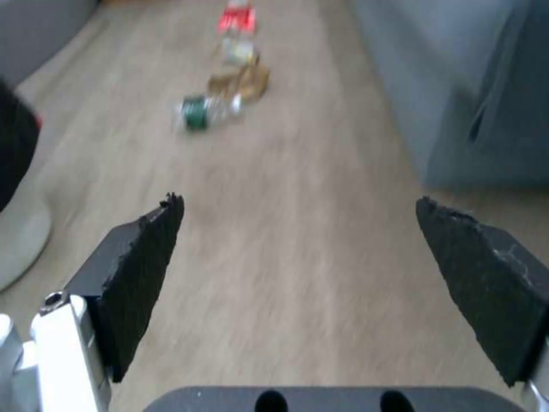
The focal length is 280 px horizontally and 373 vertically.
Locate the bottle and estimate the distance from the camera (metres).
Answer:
[209,109], 0.710 metres

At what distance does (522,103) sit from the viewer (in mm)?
378

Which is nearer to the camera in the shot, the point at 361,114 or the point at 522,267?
the point at 522,267

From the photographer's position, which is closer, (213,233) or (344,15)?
(213,233)

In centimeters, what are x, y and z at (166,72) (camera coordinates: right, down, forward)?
(-37.0, -34.4, 94.6)

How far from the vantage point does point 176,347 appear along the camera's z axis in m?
0.421

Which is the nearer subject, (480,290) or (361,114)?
(480,290)

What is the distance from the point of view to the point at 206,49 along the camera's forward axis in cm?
102.0

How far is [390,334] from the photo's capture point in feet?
1.326

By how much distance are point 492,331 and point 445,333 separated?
0.379 meters

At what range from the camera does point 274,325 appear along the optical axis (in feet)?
1.399

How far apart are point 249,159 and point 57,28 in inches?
41.51

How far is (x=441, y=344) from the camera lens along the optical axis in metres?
0.391

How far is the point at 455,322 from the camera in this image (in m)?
0.405

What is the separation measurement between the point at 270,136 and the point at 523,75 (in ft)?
1.551

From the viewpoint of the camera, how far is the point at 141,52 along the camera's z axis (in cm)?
105.7

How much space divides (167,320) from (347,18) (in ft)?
3.381

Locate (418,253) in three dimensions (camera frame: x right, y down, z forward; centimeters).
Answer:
(24.6, 6.0, 47.4)
